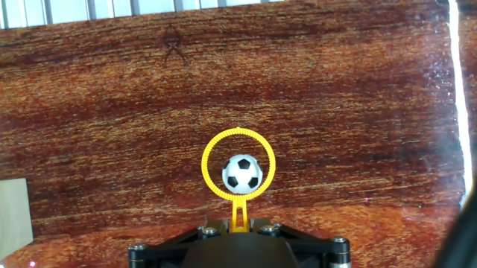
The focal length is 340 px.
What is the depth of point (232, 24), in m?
0.309
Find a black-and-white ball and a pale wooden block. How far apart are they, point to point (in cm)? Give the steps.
Black-and-white ball: pixel (242, 174), depth ≈ 27.9 cm
Pale wooden block: pixel (16, 219), depth ≈ 28.5 cm
Gap in the image plane ≈ 19.6 cm
Depth gap = 28.5 - 27.9 = 0.6 cm
Straight-line distance = sqrt(gap in the image plane^2 + depth gap^2) = sqrt(19.6^2 + 0.6^2) = 19.6 cm
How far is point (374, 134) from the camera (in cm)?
31.6
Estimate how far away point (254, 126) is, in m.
0.312
